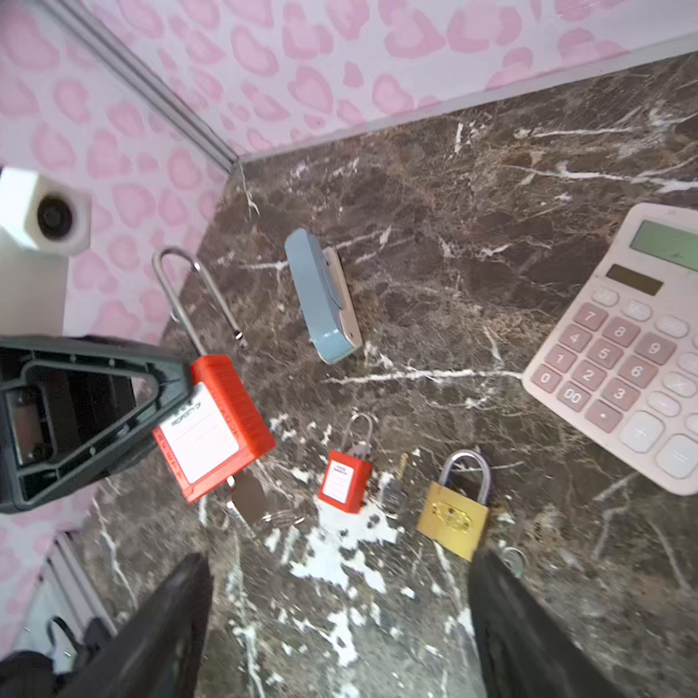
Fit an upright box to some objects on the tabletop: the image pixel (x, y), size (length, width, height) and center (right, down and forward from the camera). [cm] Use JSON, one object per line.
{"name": "blue stapler", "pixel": [318, 276], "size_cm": [14.0, 4.3, 6.4], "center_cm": [-2.3, -5.4, 43.7]}

